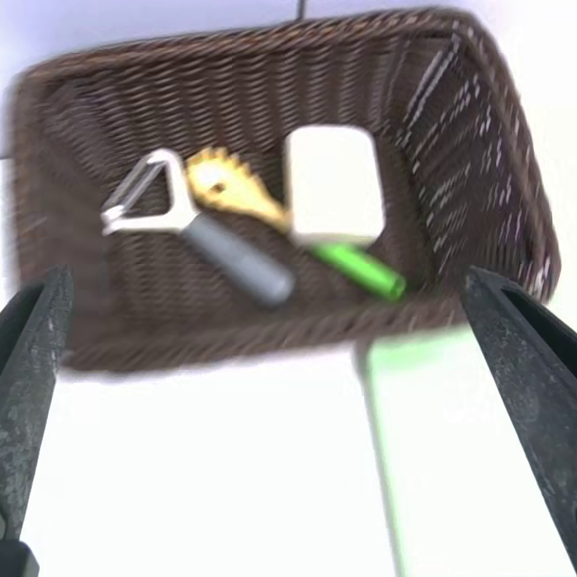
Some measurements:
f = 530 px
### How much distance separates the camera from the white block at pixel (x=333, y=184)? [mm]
365mm.

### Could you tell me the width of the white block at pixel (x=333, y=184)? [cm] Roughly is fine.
7cm.

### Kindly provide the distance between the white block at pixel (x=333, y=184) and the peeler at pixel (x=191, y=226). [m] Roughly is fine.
0.10m.

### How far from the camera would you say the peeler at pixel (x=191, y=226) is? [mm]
386mm.

